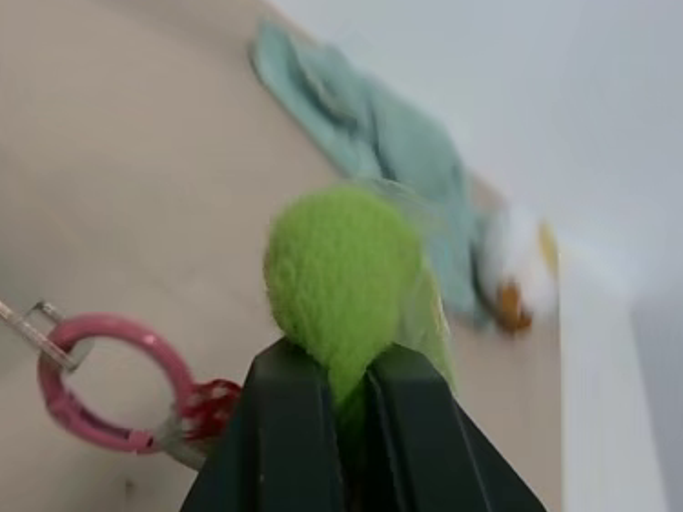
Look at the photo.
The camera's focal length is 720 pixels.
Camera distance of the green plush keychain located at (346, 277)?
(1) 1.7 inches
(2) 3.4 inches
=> (2)
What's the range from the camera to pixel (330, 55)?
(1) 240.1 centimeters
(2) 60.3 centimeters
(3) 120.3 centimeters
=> (2)
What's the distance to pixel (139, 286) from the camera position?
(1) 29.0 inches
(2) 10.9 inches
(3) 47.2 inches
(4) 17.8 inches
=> (2)
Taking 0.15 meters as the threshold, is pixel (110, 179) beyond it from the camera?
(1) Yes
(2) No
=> (1)
